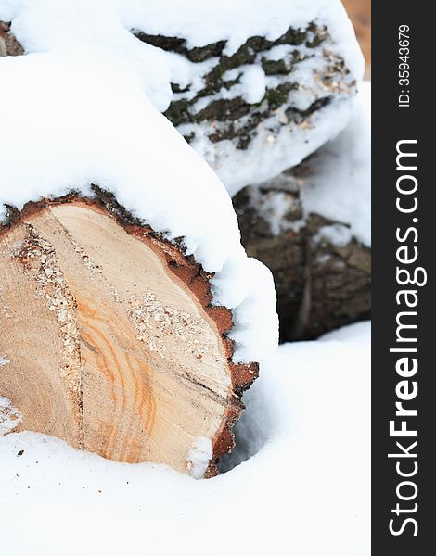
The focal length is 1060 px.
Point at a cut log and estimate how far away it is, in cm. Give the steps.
Location: (260, 101)
Edge pixels: (169, 118), (354, 82)
Size in pixels = sqrt((354 - 169)^2 + (118 - 82)^2) = 188 px
Physical size: about 30.0 cm
Depth = focal length * physical size / size in pixels = 1060 * 30.0 / 188 = 169.1 cm
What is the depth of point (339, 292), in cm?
195.3
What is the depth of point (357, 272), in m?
1.934
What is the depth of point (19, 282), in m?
1.349
